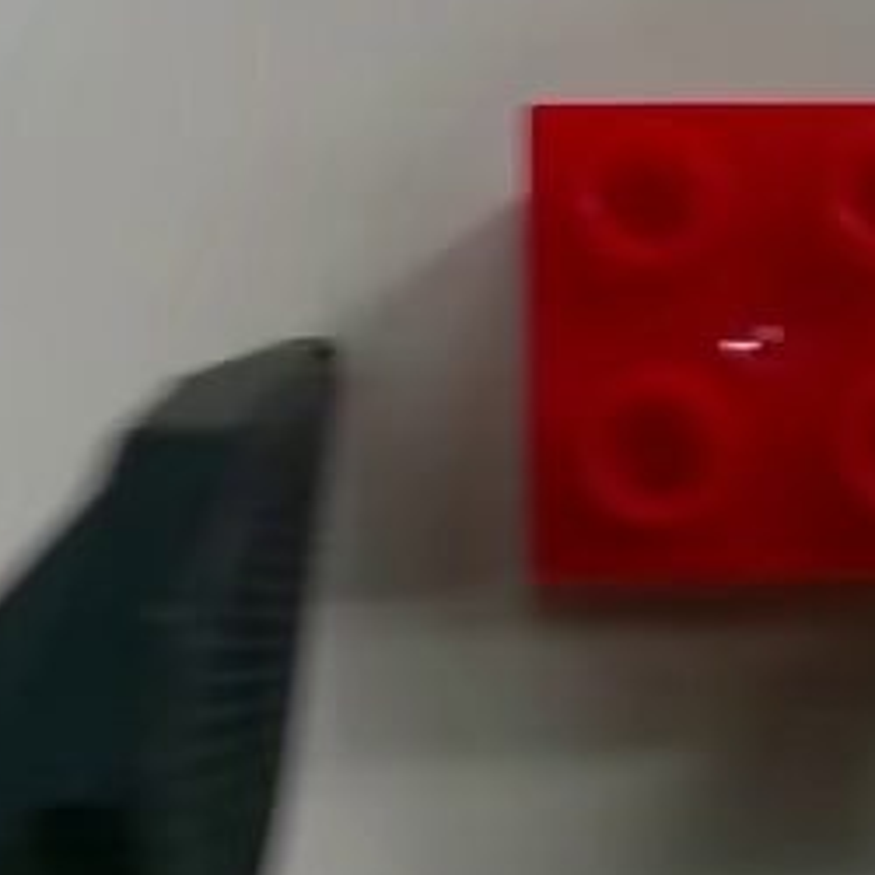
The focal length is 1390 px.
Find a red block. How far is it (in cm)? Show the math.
Location: (775, 383)
Opposite edges: (771, 106), (778, 582)
Size in the image = √((778 - 771)² + (582 - 106)²) = 476 px
Real size ≈ 3.2 cm
Depth = focal length × real size / size in the image = 1390 × 3.2 / 476 = 9.3 cm
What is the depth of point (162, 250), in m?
0.109
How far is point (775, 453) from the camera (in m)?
0.088
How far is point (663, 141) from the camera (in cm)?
9.3
